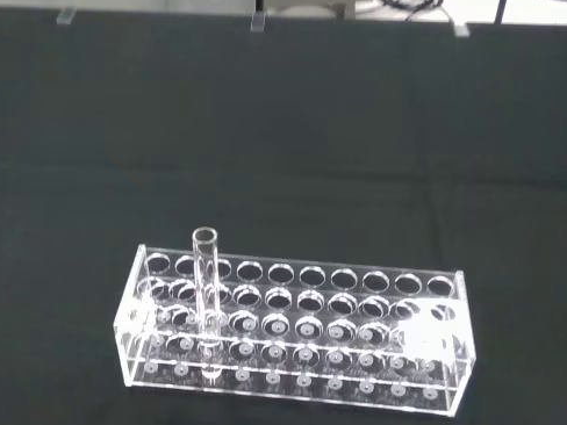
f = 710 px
Please report the distance between the lens and the spot at (29, 120). [metres] 0.783 metres
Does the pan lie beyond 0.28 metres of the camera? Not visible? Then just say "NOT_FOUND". NOT_FOUND
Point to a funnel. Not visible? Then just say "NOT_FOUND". NOT_FOUND
Find the test tube. Give the pixel, then the depth in metres. Not visible? Then just say "NOT_FOUND". (207, 301), 0.499 metres
Find the rack and give the pixel. Not visible? Then just say "NOT_FOUND". (347, 332)
